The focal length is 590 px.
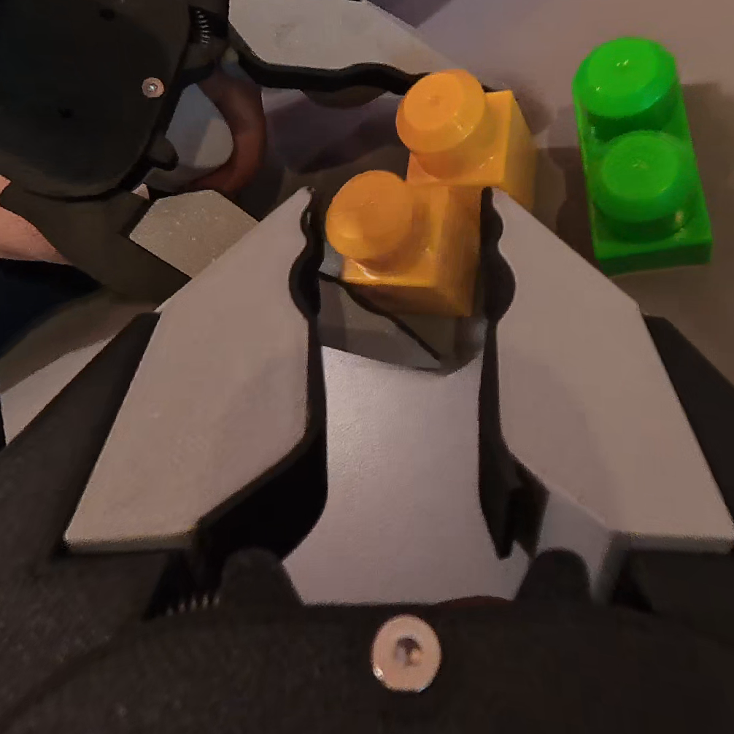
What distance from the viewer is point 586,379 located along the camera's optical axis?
8.2 centimetres

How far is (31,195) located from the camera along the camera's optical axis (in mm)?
157

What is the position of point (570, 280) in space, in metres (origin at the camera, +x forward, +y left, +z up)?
(0.098, -0.035, 0.016)

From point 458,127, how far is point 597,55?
0.048 m

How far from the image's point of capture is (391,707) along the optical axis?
0.053m

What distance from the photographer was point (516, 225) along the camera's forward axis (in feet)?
0.364

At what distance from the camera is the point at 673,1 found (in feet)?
0.585

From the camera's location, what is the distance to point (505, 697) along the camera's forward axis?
5.3cm

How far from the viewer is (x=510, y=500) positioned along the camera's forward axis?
76mm

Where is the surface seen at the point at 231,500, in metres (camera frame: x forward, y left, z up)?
(0.071, 0.015, -0.013)

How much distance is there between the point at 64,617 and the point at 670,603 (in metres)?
0.058

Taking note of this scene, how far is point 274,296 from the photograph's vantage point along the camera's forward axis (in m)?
0.098

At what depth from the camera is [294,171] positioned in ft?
0.806

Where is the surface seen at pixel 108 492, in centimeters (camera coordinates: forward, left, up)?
(7.3, 2.9, -1.2)
